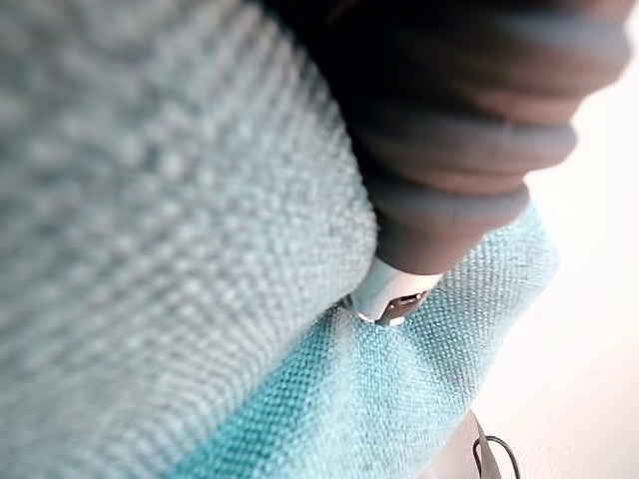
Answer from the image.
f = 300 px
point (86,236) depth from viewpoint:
0.040 metres
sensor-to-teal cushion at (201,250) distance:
0.047 metres
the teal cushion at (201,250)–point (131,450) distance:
0.040 metres
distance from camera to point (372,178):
0.062 metres
